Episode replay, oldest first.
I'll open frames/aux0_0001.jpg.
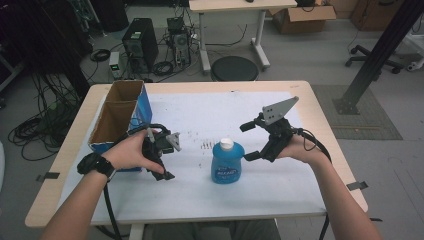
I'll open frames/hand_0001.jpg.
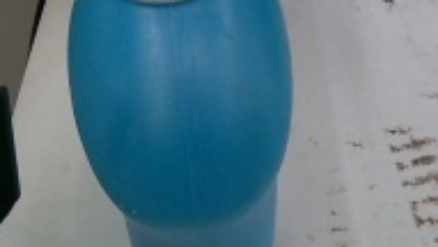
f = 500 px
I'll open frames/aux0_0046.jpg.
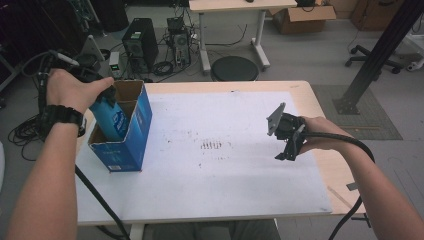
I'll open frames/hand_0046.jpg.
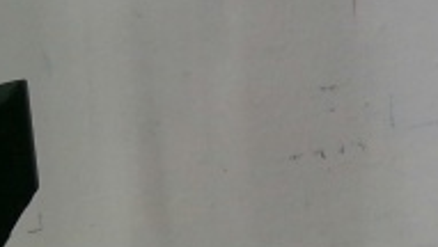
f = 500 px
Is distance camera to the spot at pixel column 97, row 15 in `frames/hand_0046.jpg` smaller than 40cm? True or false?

true

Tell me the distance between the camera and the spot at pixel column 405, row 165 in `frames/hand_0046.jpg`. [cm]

roughly 22cm

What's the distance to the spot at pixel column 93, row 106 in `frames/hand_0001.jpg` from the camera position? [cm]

roughly 10cm

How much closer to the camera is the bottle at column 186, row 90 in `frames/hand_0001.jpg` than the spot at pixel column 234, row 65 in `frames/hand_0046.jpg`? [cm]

10cm

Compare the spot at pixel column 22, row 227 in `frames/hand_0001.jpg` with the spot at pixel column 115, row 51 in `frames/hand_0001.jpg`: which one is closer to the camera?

the spot at pixel column 115, row 51 in `frames/hand_0001.jpg`

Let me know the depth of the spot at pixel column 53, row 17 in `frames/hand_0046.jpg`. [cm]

roughly 18cm

